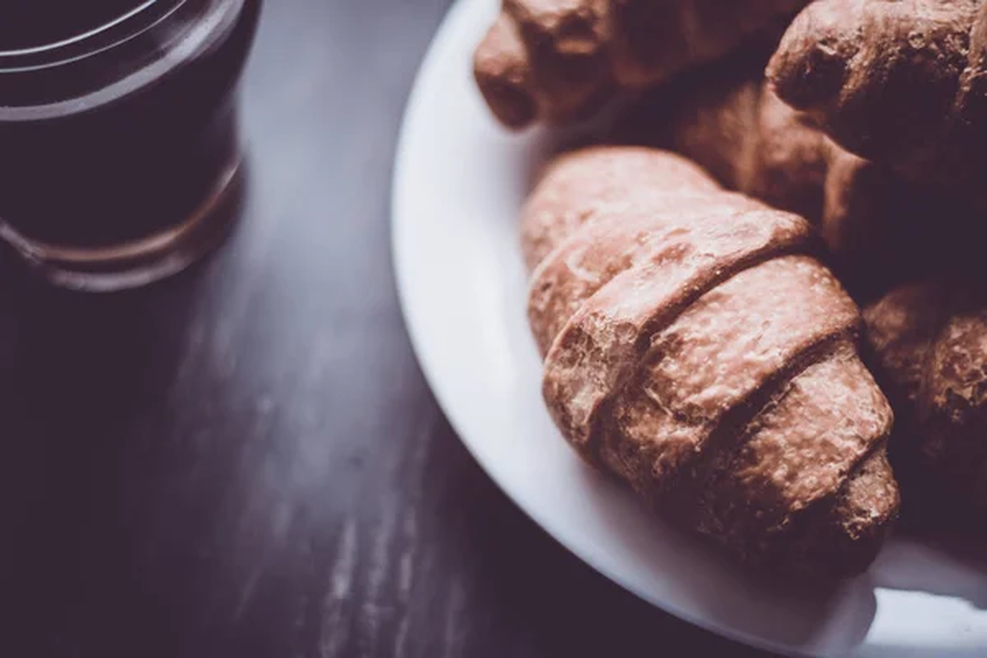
Along the camera's viewing axis, the golden brown croissant seen at (709, 361) is 12 inches out.
The distance between the camera and the point at (928, 428) comes out to 13 inches.
The camera is separated from the point at (772, 535) by 12 inches.
From where the picture was taken, the point at (614, 364) is about 13 inches away.
The z-distance from the camera to the point at (851, 199) is 13 inches.
